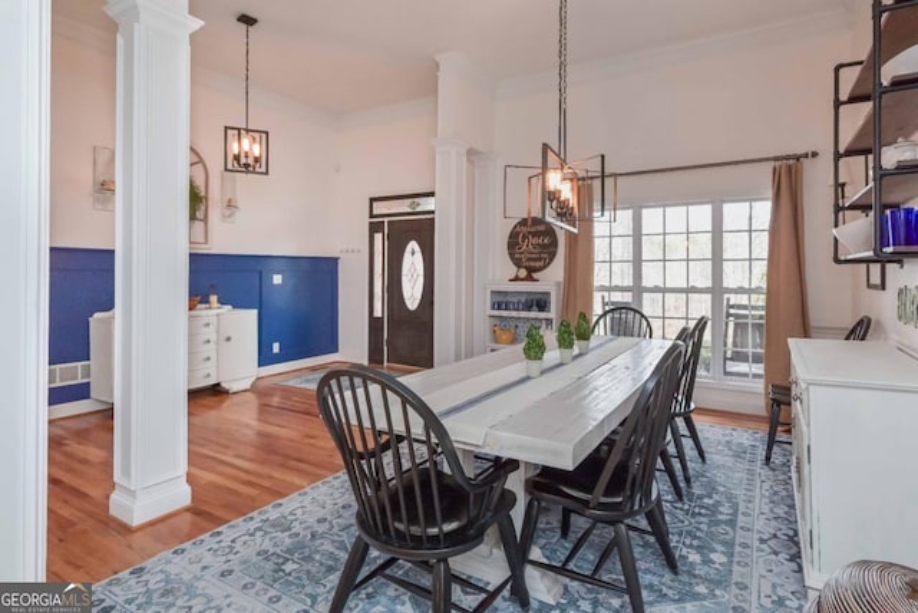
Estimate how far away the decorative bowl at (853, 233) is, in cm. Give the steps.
Opposite edges: (833, 235), (873, 235)
Physical size ~ 19.3 cm
Apparent size = 873 - 833 = 40 px
Focal length ~ 520 px
Distance from the camera = focal length * physical size / apparent size = 520 * 19.3 / 40 = 250.9 cm
